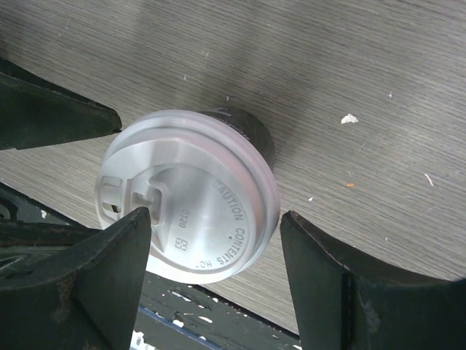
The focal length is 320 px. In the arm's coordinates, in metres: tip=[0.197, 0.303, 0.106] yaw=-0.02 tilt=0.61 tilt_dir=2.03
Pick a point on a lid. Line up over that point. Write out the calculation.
Lid: pixel (183, 169)
Going straight down, the gripper lands at: (215, 217)
Offset right in the picture ≈ -0.009 m
Offset up in the picture ≈ 0.027 m
Picture right, in the arm's axes = (cos(yaw), sin(yaw)) = (cos(-0.02), sin(-0.02)) = (1.000, -0.020)
Picture up, in the arm's axes = (-sin(yaw), cos(yaw)) = (0.020, 1.000)
Move = offset right × picture right + offset up × picture up = -0.009 × (1.000, -0.020) + 0.027 × (0.020, 1.000) = (-0.008, 0.027) m
Goal = tip + move = (0.197, 0.303) + (-0.008, 0.027) = (0.189, 0.330) m
Distance to move = √((-0.008)² + 0.027²) = 0.028 m
Lined up before moving (within 0.02 m)? 0.028 ≥ 0.02, so no
